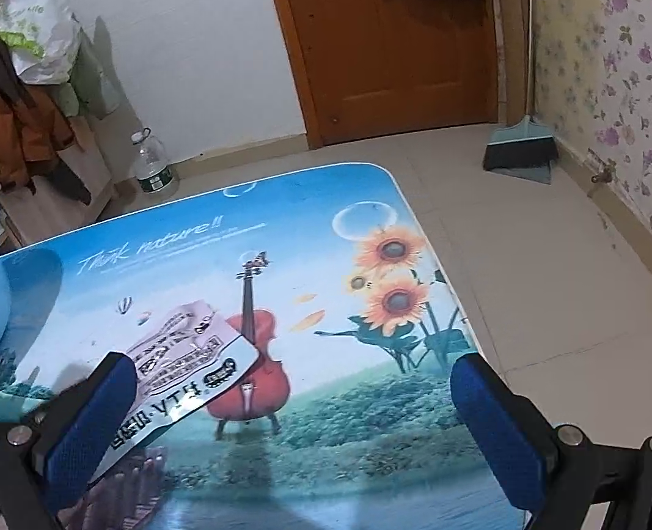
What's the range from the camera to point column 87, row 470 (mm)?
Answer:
67
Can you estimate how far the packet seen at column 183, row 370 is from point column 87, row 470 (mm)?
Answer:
129
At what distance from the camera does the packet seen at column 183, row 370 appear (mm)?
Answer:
193
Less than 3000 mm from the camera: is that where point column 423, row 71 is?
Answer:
yes
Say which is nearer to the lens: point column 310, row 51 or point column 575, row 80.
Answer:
point column 575, row 80
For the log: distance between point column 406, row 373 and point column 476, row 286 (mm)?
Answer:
819
